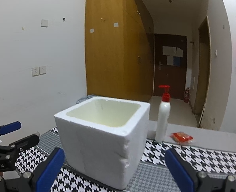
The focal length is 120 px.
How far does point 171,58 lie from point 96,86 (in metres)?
2.80

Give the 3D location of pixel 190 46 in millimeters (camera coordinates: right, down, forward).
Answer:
(2203, -1595, 3020)

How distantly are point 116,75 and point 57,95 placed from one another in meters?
0.76

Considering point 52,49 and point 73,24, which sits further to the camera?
point 73,24

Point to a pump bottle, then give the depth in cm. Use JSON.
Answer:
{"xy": [163, 117], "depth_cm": 37.2}

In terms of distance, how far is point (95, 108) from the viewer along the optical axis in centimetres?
36.8

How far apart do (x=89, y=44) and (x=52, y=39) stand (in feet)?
1.90

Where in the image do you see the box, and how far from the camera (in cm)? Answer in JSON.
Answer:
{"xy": [102, 147], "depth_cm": 19.8}

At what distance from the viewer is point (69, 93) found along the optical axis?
1459 millimetres

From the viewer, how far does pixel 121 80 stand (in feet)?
4.99

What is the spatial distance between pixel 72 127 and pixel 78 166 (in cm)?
12.0

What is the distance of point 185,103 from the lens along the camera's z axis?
3.19 meters

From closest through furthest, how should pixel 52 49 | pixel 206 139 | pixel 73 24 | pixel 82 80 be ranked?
pixel 206 139, pixel 52 49, pixel 73 24, pixel 82 80

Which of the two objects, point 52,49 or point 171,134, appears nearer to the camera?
point 171,134

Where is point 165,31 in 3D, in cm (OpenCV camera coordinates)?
(147.6, -208.0, 325.5)

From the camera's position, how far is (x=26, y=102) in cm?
91.7

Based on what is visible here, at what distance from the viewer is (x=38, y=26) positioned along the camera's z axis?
2.935 feet

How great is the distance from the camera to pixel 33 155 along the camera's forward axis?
0.31m

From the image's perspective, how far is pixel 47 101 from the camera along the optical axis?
45.59 inches
